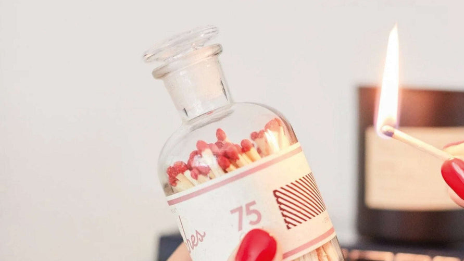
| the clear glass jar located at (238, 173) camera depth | 14.1 inches |
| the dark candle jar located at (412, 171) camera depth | 20.1 inches |
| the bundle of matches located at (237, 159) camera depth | 14.4 inches |
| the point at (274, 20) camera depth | 21.7 inches |
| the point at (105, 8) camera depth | 20.8 inches |
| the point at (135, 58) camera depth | 21.2 inches |
